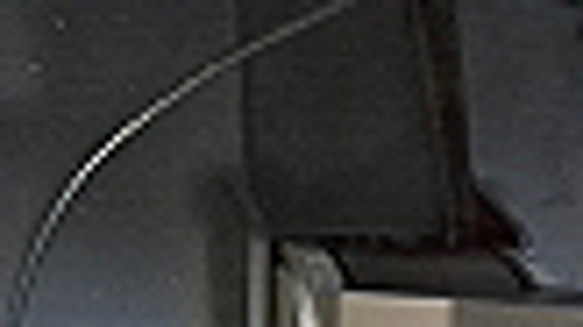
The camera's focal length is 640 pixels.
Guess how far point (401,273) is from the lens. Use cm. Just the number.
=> 36.6
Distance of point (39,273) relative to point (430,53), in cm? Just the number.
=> 36.8
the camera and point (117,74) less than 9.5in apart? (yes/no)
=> No.
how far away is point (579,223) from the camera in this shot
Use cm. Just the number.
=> 53.7
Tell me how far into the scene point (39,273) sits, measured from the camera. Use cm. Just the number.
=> 36.9
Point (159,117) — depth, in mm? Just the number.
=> 424
